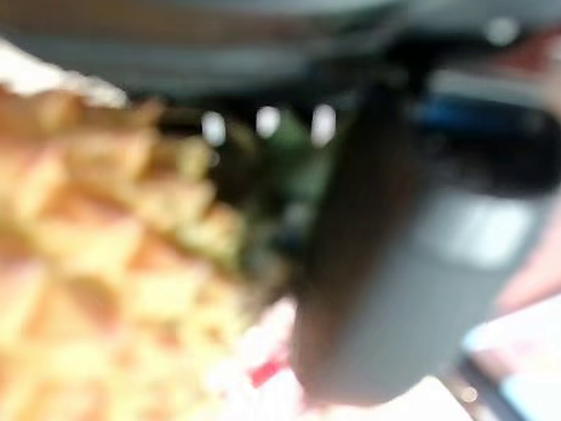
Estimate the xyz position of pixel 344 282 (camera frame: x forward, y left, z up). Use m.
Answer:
(0.062, -0.011, -0.012)

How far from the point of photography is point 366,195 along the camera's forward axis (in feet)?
0.184

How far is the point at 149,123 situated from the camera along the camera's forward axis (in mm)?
73

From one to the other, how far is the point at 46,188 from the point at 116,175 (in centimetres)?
1.1

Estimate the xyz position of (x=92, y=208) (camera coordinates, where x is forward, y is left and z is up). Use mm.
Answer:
(63, 33, 0)

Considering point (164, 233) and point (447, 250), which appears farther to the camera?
point (164, 233)

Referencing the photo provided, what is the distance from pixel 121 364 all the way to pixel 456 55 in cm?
7.4

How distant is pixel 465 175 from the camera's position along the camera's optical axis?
4.5cm

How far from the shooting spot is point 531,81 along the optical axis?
0.169 ft

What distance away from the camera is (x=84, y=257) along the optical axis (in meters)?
0.062

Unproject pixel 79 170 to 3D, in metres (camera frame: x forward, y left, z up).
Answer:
(0.065, 0.036, 0.007)

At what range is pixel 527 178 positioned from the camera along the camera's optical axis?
0.047 metres

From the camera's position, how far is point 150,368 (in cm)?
7.0

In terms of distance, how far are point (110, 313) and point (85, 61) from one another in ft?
0.141

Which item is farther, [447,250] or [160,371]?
[160,371]

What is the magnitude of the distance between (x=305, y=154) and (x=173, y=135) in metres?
0.029

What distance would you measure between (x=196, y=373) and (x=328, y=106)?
62 mm

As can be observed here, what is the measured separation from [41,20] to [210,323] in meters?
0.059

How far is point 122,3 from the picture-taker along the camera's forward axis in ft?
0.169

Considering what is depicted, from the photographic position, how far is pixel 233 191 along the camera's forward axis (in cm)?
7.9
